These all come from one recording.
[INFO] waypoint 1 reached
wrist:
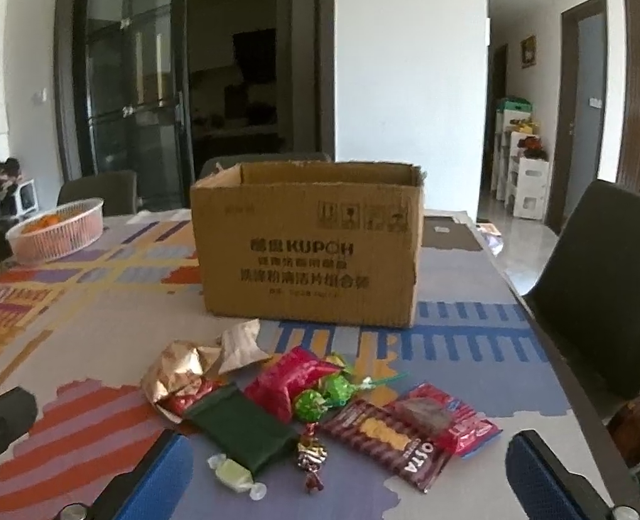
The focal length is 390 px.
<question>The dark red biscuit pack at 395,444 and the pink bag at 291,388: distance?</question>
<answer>Just about 3.5 inches.</answer>
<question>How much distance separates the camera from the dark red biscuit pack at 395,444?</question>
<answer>The depth is 9.5 inches.</answer>
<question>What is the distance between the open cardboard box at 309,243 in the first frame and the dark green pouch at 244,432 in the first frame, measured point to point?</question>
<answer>Close to 7.3 inches.</answer>
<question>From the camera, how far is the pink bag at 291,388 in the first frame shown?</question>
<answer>It's roughly 11.1 inches from the lens.</answer>
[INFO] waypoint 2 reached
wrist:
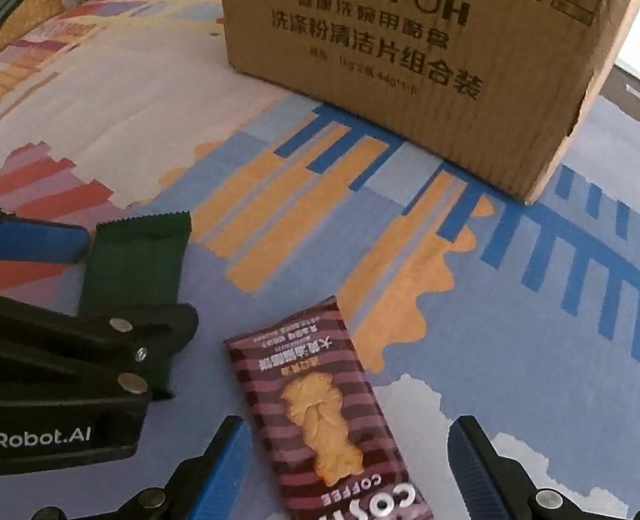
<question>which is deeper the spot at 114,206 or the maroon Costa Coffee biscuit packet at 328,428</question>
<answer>The more distant is the spot at 114,206.</answer>
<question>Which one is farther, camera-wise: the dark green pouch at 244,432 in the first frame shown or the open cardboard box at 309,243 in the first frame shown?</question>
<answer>The open cardboard box is farther.</answer>
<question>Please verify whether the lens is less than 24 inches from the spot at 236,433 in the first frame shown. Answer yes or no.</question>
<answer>Yes</answer>
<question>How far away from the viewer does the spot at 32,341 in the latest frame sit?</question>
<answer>2.9 inches from the camera.</answer>
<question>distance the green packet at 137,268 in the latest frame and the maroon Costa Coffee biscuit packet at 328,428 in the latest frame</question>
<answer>Roughly 4.1 inches in a straight line.</answer>
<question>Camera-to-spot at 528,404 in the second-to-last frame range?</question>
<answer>Maybe 10.8 inches.</answer>
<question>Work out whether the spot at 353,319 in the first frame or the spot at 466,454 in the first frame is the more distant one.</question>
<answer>Farther: the spot at 353,319 in the first frame</answer>
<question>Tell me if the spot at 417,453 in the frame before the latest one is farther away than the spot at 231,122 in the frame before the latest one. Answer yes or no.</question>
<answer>No</answer>
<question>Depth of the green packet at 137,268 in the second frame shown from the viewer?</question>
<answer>That's 6.0 inches.</answer>
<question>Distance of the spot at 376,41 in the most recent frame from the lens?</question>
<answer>It's about 6.9 inches away.</answer>
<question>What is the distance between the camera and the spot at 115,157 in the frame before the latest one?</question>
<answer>74.2 inches, roughly.</answer>
